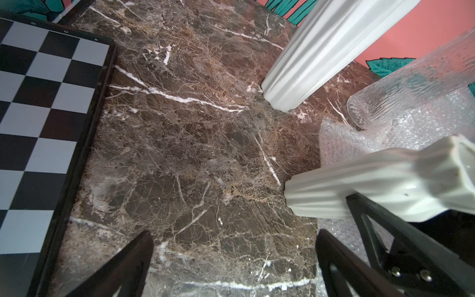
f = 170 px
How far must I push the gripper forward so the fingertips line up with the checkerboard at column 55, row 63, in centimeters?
I'd say 14.9 cm.
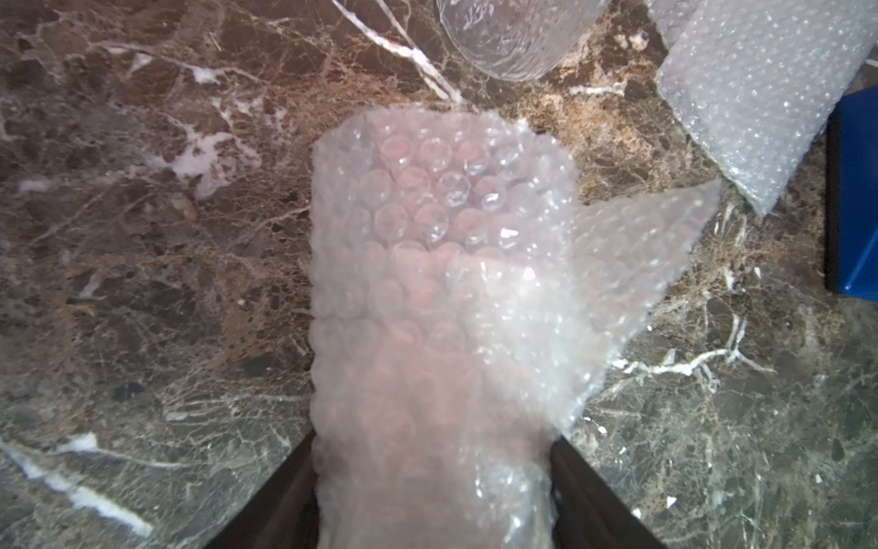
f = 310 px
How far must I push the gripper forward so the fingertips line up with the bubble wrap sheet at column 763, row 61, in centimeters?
I'd say 19.2 cm.
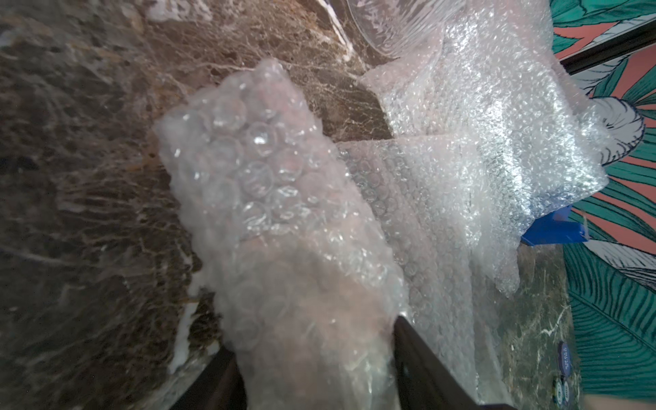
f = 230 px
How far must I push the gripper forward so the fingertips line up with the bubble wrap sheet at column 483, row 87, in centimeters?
I'd say 22.9 cm.
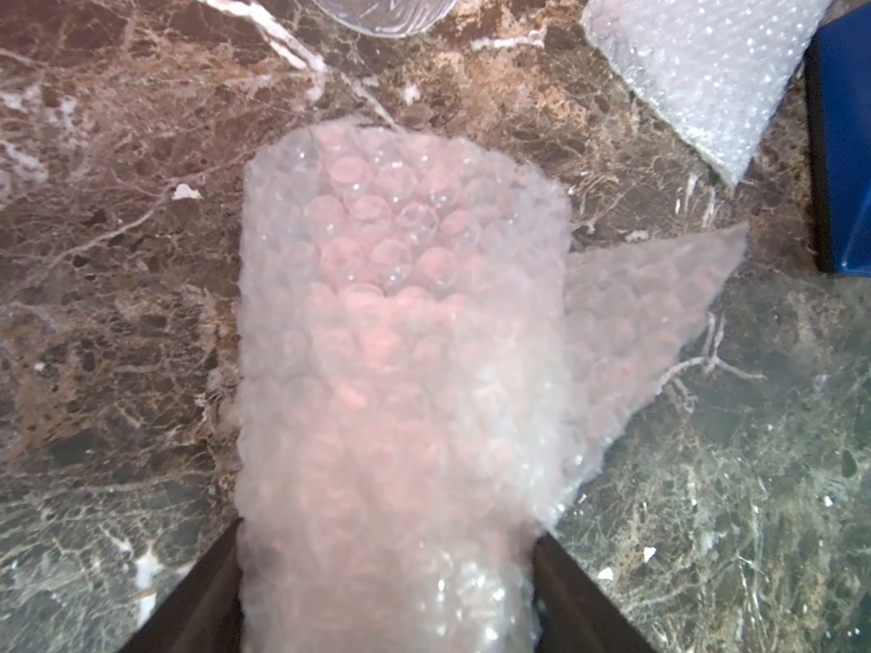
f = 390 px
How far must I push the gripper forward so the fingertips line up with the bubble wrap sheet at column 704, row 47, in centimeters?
I'd say 19.0 cm.
